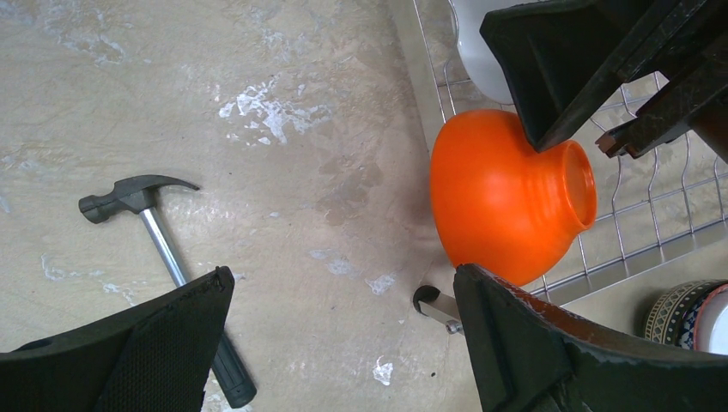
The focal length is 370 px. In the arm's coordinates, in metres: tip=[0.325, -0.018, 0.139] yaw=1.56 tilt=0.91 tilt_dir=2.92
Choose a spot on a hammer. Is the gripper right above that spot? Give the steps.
Hammer: at (132, 197)
Where the gripper would land: (312, 252)
Offset right in the picture ≈ -0.112 m
Offset up in the picture ≈ 0.035 m
Picture right, in the arm's axes = (cos(yaw), sin(yaw)) = (cos(1.56), sin(1.56)) = (0.011, 1.000)
Picture up, in the arm's axes = (-sin(yaw), cos(yaw)) = (-1.000, 0.011)
Move = offset right * picture right + offset up * picture up = -0.112 * (0.011, 1.000) + 0.035 * (-1.000, 0.011) = (-0.036, -0.112) m
Target = tip + move = (0.325, -0.018) + (-0.036, -0.112) = (0.289, -0.130) m
Length of the move = sqrt((-0.036)^2 + (-0.112)^2) = 0.118 m
Lined up (within 0.02 m)? 0.118 >= 0.02, so no
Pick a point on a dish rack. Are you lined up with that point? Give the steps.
Dish rack: at (658, 232)
Where the gripper would land: (312, 252)
Offset right in the picture ≈ 0.339 m
Offset up in the picture ≈ 0.014 m
Picture right, in the arm's axes = (cos(yaw), sin(yaw)) = (cos(1.56), sin(1.56)) = (0.011, 1.000)
Picture up, in the arm's axes = (-sin(yaw), cos(yaw)) = (-1.000, 0.011)
Move = offset right * picture right + offset up * picture up = 0.339 * (0.011, 1.000) + 0.014 * (-1.000, 0.011) = (-0.010, 0.339) m
Target = tip + move = (0.325, -0.018) + (-0.010, 0.339) = (0.315, 0.321) m
Length of the move = sqrt((-0.010)^2 + 0.339^2) = 0.339 m
Lined up (within 0.02 m)? 0.339 >= 0.02, so no
